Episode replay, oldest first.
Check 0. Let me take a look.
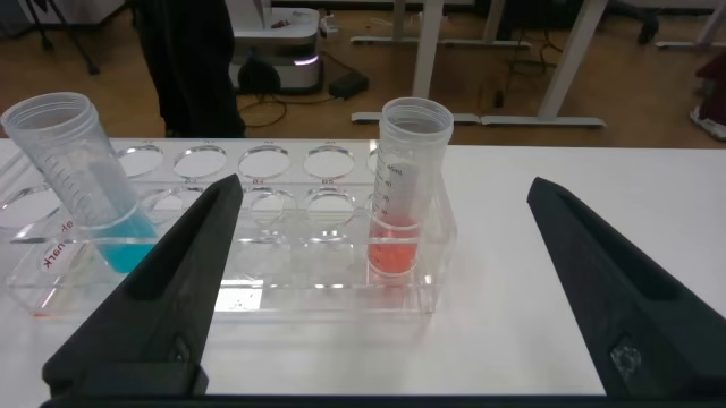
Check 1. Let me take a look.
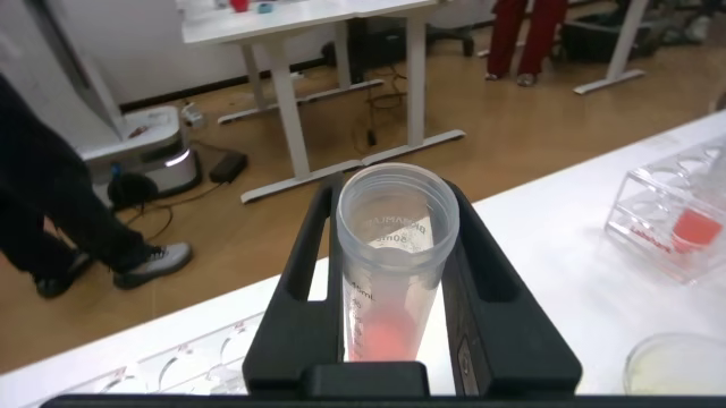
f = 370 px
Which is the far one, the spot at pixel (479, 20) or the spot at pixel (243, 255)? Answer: the spot at pixel (479, 20)
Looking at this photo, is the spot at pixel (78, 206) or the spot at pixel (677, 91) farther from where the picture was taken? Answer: the spot at pixel (677, 91)
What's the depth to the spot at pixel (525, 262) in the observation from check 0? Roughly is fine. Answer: 10 inches
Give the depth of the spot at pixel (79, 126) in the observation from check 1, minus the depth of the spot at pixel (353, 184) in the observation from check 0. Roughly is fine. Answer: 51 inches
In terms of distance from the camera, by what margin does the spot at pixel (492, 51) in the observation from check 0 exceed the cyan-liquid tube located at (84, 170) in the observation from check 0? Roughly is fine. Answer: 86 inches
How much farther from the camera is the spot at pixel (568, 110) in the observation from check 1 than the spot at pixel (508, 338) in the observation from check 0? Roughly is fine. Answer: 74 inches
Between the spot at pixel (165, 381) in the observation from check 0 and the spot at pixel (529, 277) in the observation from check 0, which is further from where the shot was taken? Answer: the spot at pixel (529, 277) in the observation from check 0
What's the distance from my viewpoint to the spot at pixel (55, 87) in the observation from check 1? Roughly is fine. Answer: 55 inches
